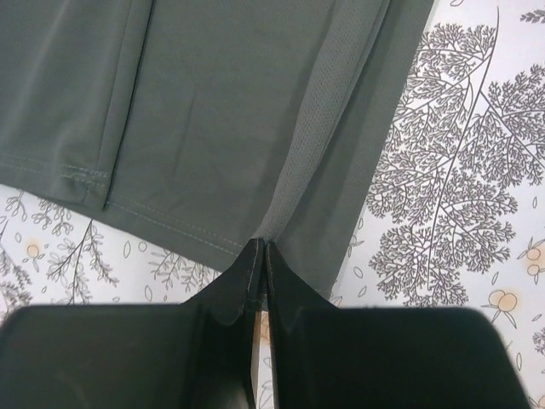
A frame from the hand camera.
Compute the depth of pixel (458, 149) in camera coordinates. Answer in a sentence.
The estimated depth of pixel (458, 149) from the camera is 176 mm.

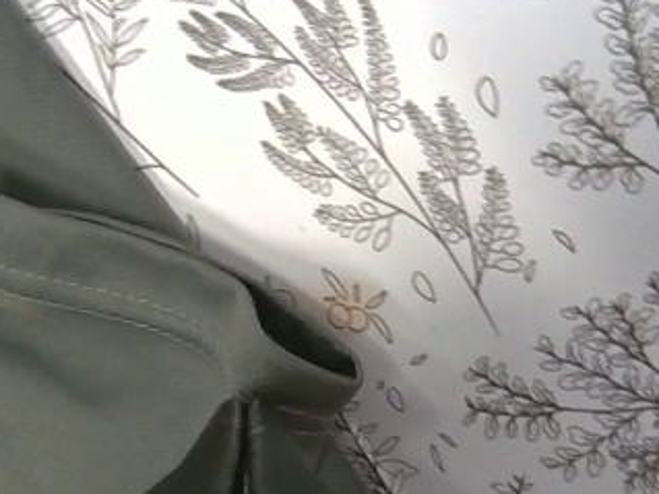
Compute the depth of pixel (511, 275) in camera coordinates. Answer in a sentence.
The estimated depth of pixel (511, 275) from the camera is 153 mm.

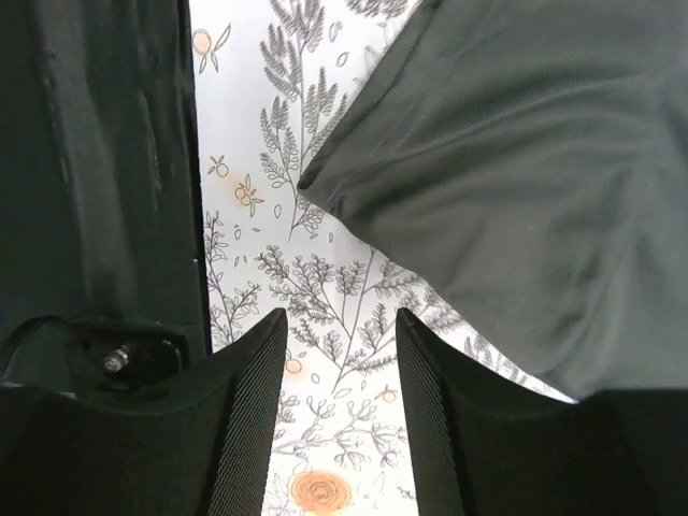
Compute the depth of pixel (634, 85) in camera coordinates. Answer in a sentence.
The estimated depth of pixel (634, 85) from the camera is 160 mm.

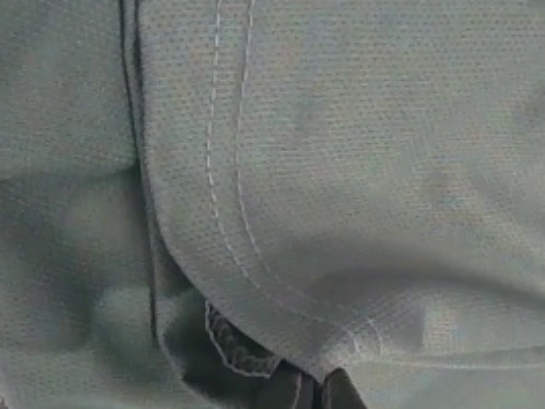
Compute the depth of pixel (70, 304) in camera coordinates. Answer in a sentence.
The estimated depth of pixel (70, 304) from the camera is 168 mm.

